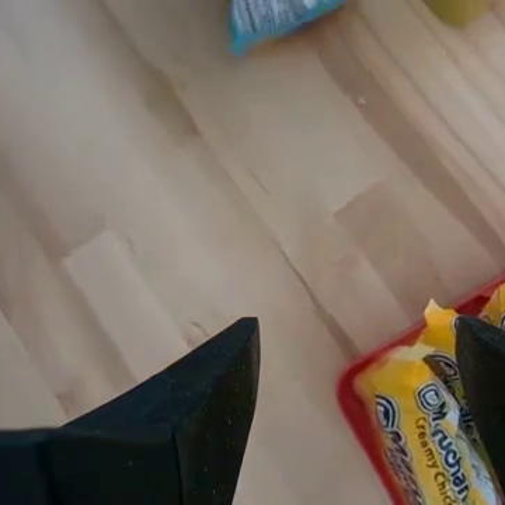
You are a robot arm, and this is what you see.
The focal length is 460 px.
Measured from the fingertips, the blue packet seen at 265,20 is 28.3 cm away.
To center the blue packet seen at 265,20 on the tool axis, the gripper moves 4.9 cm left and 9.9 cm up.
